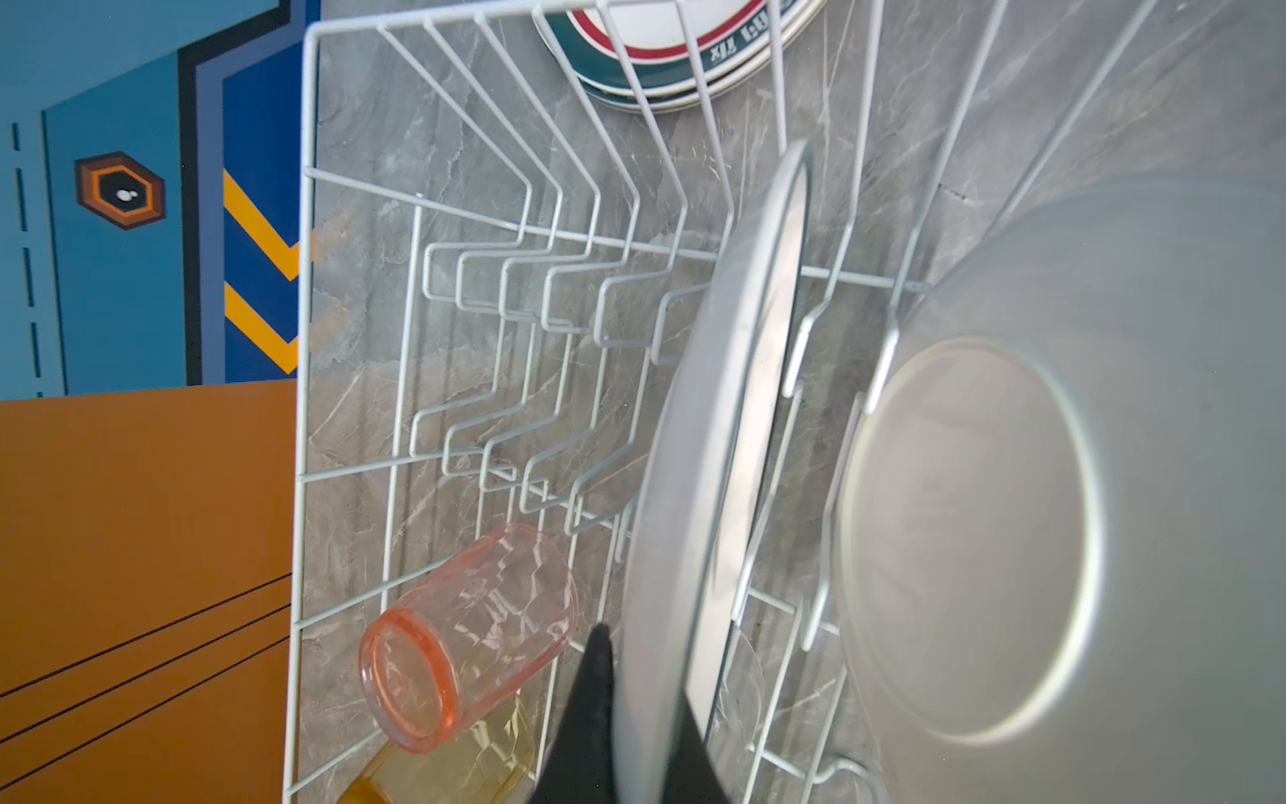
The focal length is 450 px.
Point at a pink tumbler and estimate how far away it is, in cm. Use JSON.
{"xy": [479, 626], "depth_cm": 22.1}
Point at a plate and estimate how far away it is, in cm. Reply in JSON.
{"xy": [703, 478], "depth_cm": 6.1}
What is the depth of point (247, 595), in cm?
45.1
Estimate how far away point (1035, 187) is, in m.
0.181
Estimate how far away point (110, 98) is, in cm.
30.1
